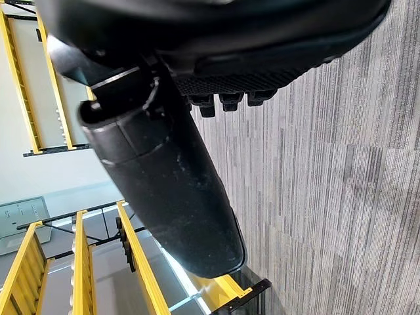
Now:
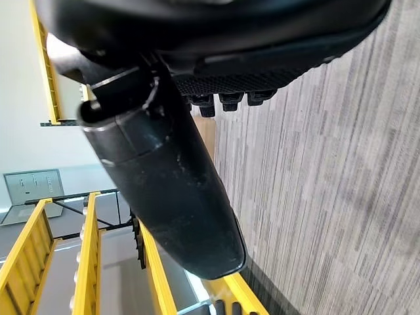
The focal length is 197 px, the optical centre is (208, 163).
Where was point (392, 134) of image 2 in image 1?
[283, 134]
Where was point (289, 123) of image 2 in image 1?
[230, 132]
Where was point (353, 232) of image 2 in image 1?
[276, 205]
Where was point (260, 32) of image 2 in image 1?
on the gripper
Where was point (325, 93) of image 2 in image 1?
[246, 110]
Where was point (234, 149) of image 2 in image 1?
hidden
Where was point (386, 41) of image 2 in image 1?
hidden
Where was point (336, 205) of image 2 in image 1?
[265, 188]
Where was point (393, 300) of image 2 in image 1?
[305, 248]
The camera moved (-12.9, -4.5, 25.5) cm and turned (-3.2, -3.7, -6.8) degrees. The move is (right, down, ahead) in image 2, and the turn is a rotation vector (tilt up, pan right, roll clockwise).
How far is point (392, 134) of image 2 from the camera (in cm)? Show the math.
Same point in image 1: (283, 134)
Lens distortion: small
Corrected for the turn = (283, 134) rotated by (3.2, 3.7, 6.8) degrees = (302, 132)
Parallax in x = 302 - 392 = -90 px
Pixels from centre = 302 - 208 = 94 px
Depth = (focal length * move right - pixels from centre * move ahead) / parallax = (197 * (-12.9) - 94 * 25.5) / (-90) = (-2541.3 - 2397) / (-90) = -4938.3 / (-90) = 54.9 cm
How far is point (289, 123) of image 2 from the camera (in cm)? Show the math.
Same point in image 1: (230, 132)
Lens distortion: small
Corrected for the turn = (230, 132) rotated by (3.2, 3.7, 6.8) degrees = (248, 124)
Parallax in x = 248 - 289 = -41 px
Pixels from centre = 248 - 208 = 40 px
Depth = (focal length * move right - pixels from centre * move ahead) / parallax = (197 * (-12.9) - 40 * 25.5) / (-41) = (-2541.3 - 1020) / (-41) = -3561.3 / (-41) = 86.9 cm
